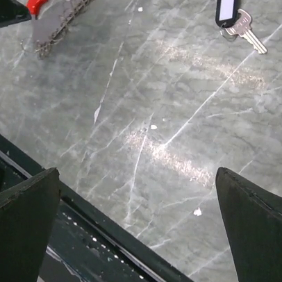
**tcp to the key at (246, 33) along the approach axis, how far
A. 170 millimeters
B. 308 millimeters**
A

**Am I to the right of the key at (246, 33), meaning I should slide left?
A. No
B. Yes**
A

